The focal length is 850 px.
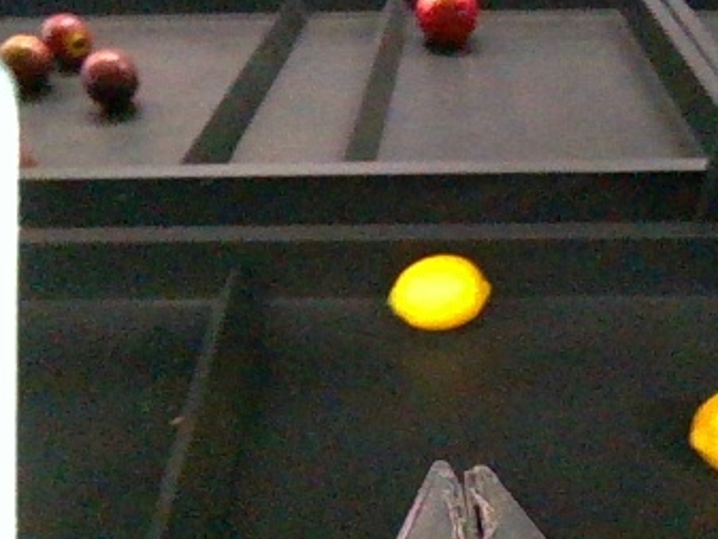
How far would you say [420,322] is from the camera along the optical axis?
76.6 centimetres

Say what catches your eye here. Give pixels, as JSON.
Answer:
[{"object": "dark shelf", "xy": [604, 363]}]

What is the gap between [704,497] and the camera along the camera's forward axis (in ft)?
1.993

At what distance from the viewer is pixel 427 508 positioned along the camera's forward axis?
8.7cm

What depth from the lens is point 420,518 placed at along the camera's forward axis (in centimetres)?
8.5

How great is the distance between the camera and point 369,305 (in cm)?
80.8

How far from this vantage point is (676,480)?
0.624 m

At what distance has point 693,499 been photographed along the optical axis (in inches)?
23.93
